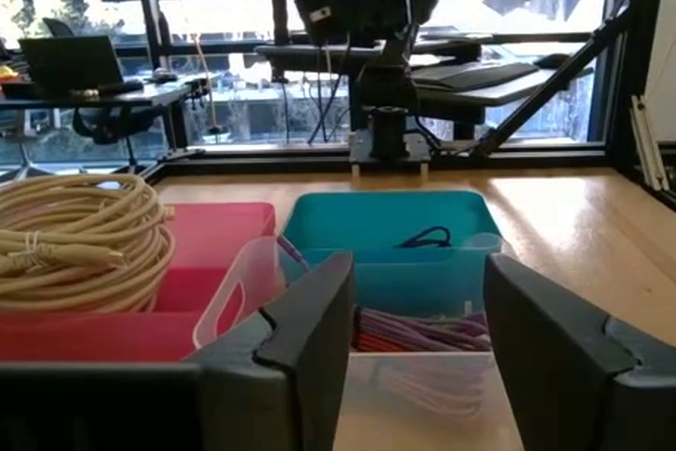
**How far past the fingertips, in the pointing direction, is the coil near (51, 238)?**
19.5 cm.

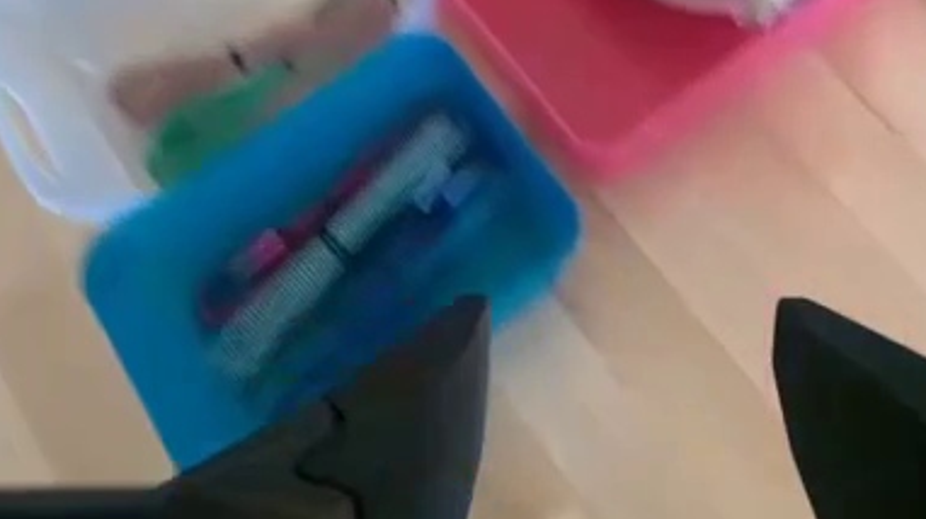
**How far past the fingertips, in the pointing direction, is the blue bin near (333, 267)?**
24.1 cm.

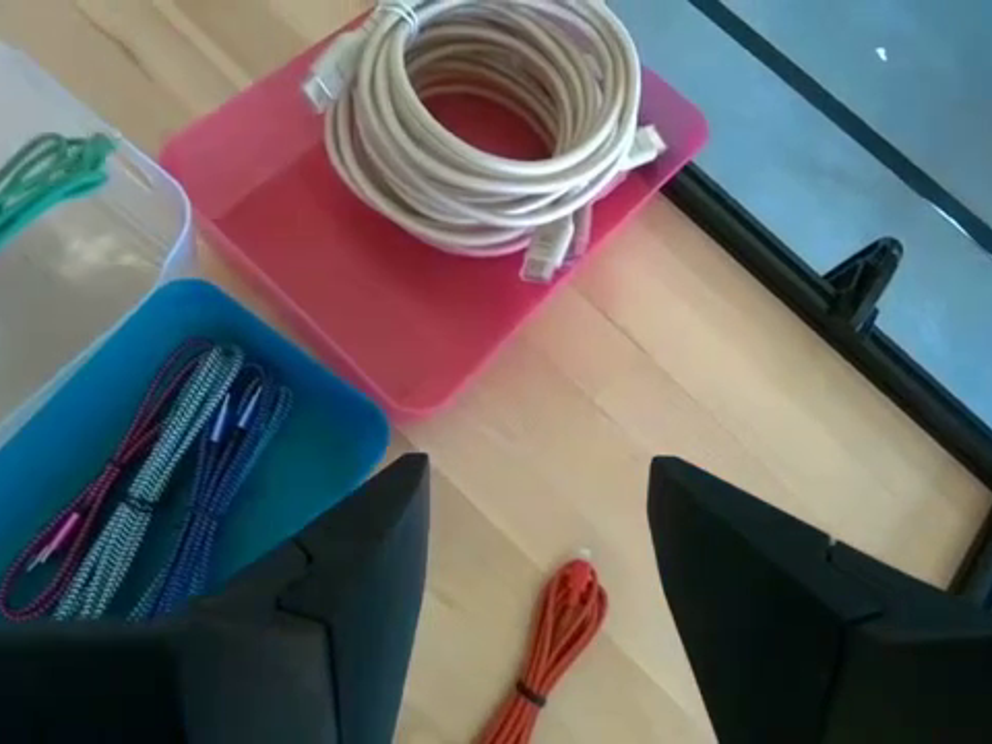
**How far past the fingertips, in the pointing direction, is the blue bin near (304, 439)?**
22.1 cm.

